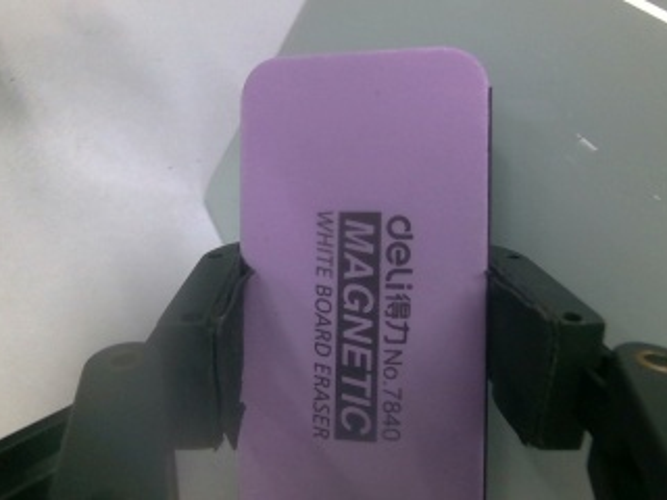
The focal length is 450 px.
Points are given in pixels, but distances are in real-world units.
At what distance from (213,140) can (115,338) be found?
11.5cm

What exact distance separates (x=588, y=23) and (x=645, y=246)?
51mm

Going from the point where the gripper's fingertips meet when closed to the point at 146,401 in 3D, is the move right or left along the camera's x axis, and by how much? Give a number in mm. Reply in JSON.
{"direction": "left", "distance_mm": 28}

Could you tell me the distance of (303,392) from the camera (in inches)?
3.12

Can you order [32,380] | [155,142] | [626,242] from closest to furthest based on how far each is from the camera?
[626,242] < [32,380] < [155,142]

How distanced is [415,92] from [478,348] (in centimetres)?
4.6

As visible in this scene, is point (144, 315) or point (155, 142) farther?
point (155, 142)

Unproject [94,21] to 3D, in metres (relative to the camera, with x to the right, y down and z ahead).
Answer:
(-0.146, -0.140, 0.271)

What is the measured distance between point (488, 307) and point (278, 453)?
0.045 meters

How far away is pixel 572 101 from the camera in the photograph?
10.4 cm

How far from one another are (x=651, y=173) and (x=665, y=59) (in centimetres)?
2.3

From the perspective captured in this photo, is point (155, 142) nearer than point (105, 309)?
No

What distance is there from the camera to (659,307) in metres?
0.093

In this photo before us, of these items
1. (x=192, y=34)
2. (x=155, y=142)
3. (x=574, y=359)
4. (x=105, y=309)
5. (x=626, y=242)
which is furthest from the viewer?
(x=192, y=34)

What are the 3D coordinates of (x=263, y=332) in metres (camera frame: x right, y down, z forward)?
(-0.013, 0.015, 0.081)

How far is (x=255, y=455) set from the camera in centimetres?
8.1

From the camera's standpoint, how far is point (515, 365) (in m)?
0.074

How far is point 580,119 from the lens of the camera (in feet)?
0.338

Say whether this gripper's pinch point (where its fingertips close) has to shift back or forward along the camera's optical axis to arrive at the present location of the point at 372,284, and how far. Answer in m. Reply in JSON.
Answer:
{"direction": "back", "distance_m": 0.034}

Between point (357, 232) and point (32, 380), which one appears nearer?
point (357, 232)

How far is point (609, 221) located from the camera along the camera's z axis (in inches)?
3.91

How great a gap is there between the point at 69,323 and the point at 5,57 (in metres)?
0.172

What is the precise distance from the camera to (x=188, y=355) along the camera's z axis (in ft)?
0.217

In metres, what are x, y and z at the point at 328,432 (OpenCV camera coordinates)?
(-0.001, 0.032, 0.078)

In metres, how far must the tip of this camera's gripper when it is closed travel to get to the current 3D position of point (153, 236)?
0.107

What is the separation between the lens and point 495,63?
0.377 feet

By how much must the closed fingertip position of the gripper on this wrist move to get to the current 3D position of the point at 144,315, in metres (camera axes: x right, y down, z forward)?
(-0.073, 0.017, 0.049)
